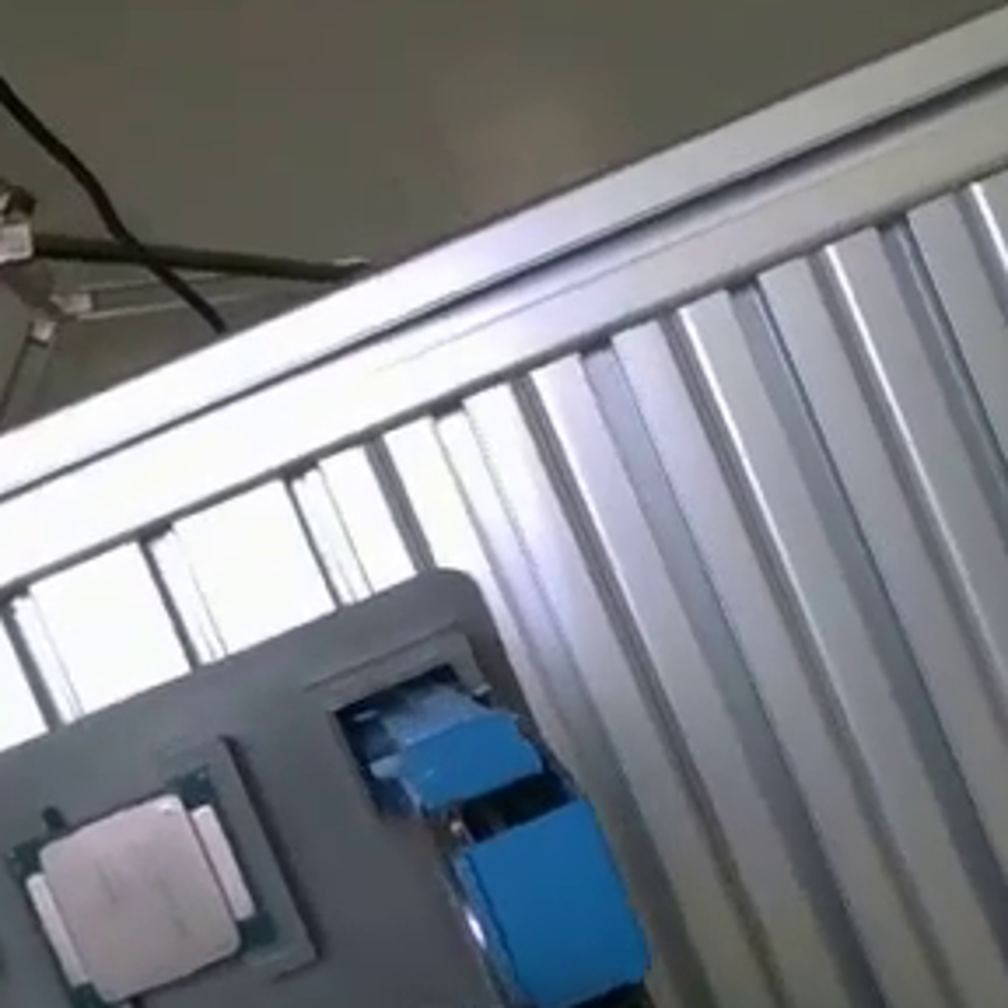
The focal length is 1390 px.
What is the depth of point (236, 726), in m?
0.339
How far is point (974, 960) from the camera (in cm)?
34.6
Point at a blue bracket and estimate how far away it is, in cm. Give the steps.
Pixel: (456, 764)
Edges: (452, 876), (577, 791)
Size in the image = √((577 - 452)² + (876 - 791)²) = 151 px
True size ≈ 2.3 cm
Distance from the camera = focal length · true size / size in the image = 1390 · 2.3 / 151 = 21.2 cm
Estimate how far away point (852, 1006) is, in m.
0.347
